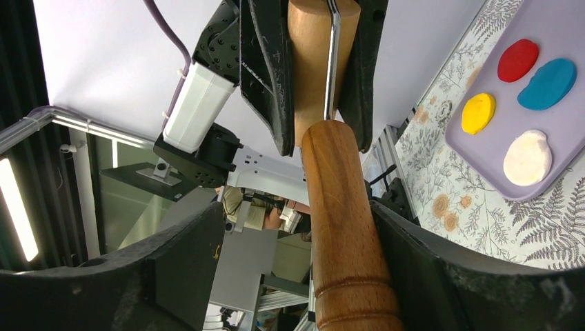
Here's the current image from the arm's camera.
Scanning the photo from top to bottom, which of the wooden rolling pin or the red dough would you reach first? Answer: The red dough
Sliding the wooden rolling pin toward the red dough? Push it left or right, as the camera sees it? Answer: Right
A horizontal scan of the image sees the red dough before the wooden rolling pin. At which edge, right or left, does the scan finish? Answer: Left
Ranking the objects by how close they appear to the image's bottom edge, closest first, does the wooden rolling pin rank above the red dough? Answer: Yes
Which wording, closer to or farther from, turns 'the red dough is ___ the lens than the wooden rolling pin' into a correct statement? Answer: Farther from
